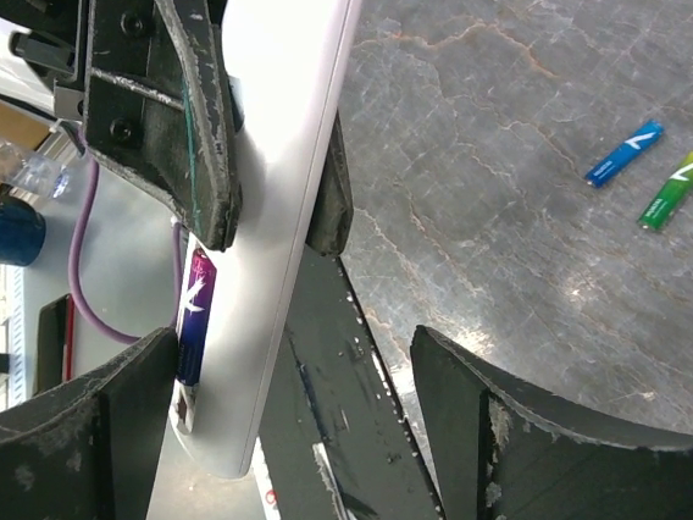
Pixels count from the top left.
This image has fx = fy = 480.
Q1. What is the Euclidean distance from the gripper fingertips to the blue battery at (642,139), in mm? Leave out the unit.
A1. 233

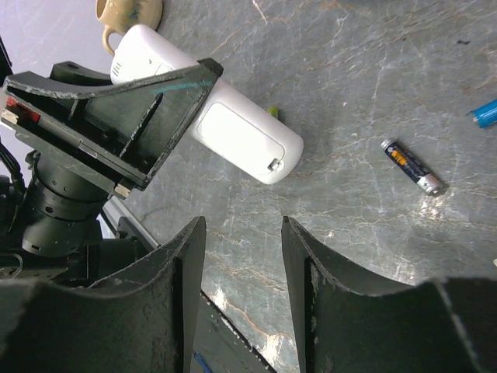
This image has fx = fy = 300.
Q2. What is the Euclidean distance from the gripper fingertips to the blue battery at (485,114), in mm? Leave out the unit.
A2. 133

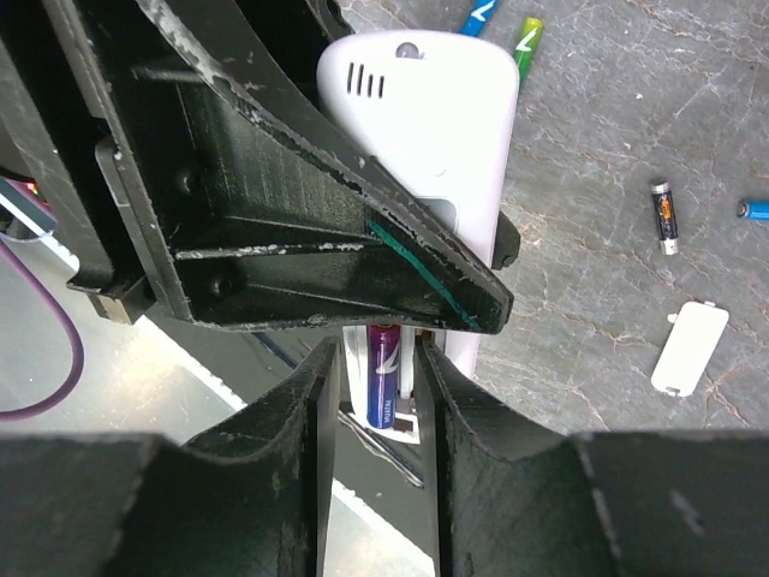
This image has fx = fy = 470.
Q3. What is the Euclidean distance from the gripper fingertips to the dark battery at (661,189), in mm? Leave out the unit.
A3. 208

